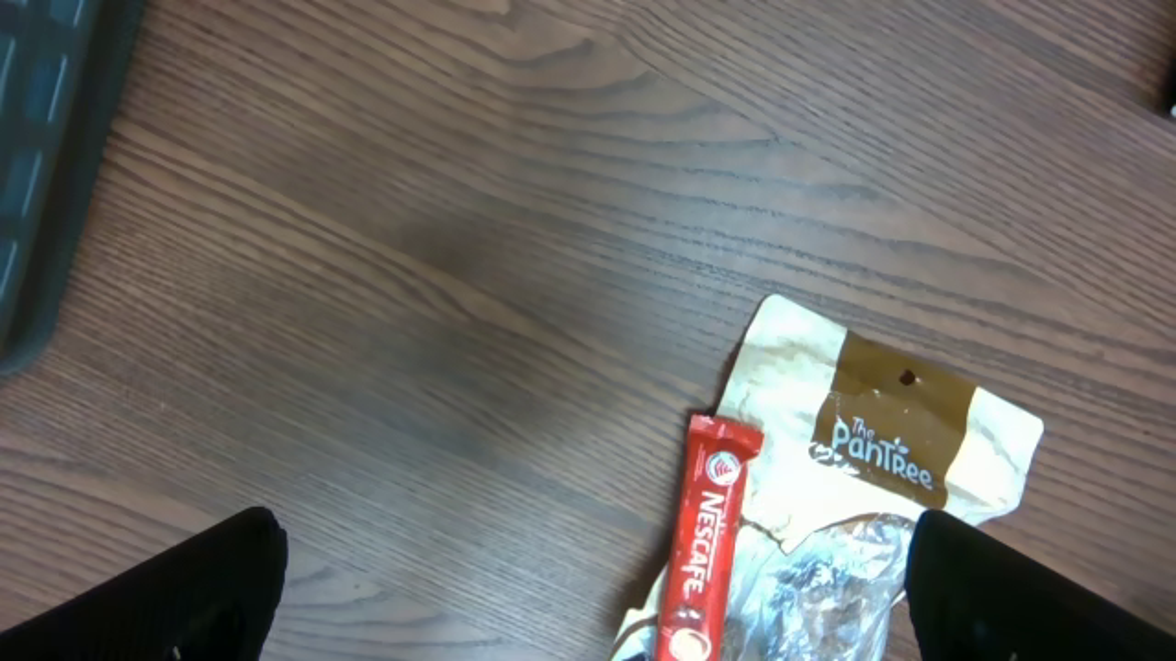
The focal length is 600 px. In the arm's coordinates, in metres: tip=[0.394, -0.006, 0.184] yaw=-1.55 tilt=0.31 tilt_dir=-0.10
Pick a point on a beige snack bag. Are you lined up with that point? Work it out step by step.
Beige snack bag: at (895, 441)
Going straight down, the gripper lands at: (573, 344)
Offset right in the image ~ 0.151 m
Offset up in the image ~ -0.043 m
Image right, in the arm's axes = (cos(yaw), sin(yaw)) = (cos(-1.55), sin(-1.55)) = (0.021, -1.000)
Image up, in the arm's axes = (-sin(yaw), cos(yaw)) = (1.000, 0.021)
Move = offset right * image right + offset up * image up = 0.151 * (0.021, -1.000) + (-0.043) * (1.000, 0.021) = (-0.040, -0.152) m
New position = tip + move = (0.394, -0.006) + (-0.040, -0.152) = (0.354, -0.158) m
Distance to move = sqrt((-0.040)**2 + (-0.152)**2) = 0.157 m
Lined up (within 0.02 m)? 0.157 >= 0.02, so no
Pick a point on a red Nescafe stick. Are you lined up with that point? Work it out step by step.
Red Nescafe stick: at (724, 443)
Going straight down, the gripper lands at: (573, 344)
Offset right in the image ~ 0.070 m
Offset up in the image ~ -0.043 m
Image right, in the arm's axes = (cos(yaw), sin(yaw)) = (cos(-1.55), sin(-1.55)) = (0.021, -1.000)
Image up, in the arm's axes = (-sin(yaw), cos(yaw)) = (1.000, 0.021)
Move = offset right * image right + offset up * image up = 0.070 * (0.021, -1.000) + (-0.043) * (1.000, 0.021) = (-0.042, -0.071) m
New position = tip + move = (0.394, -0.006) + (-0.042, -0.071) = (0.352, -0.077) m
Distance to move = sqrt((-0.042)**2 + (-0.071)**2) = 0.082 m
Lined up (within 0.02 m)? 0.082 >= 0.02, so no
